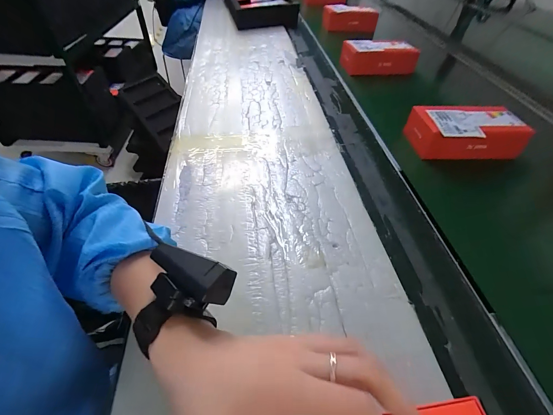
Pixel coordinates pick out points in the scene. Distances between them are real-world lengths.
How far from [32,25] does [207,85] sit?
0.959 m

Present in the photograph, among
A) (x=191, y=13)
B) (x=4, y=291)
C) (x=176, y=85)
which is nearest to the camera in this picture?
(x=4, y=291)

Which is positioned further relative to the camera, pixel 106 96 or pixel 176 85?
pixel 176 85

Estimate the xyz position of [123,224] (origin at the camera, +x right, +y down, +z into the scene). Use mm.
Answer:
(-156, 17, 283)

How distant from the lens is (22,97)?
1.367 metres

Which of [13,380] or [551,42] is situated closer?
[13,380]

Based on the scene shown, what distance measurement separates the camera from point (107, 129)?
1454 millimetres

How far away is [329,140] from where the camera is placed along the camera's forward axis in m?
0.522

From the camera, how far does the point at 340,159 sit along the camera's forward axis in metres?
0.486

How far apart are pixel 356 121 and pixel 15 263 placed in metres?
0.550

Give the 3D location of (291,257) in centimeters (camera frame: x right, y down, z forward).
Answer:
(1.9, 6.4, 35.2)

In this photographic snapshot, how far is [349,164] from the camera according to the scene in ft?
1.570

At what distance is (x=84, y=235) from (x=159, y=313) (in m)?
0.122

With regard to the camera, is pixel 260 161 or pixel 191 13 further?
pixel 191 13

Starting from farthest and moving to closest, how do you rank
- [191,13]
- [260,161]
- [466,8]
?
[191,13]
[466,8]
[260,161]

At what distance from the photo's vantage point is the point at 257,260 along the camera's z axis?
34.9 centimetres

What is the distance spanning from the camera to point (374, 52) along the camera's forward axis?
71.5 cm

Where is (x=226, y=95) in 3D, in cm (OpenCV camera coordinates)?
(-12.3, -27.6, 68.1)

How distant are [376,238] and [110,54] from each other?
195.3 cm

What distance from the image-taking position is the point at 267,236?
1.228 ft

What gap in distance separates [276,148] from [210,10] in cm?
117.7

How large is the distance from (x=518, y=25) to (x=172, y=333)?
6.056 ft

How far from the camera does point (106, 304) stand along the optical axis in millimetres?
274
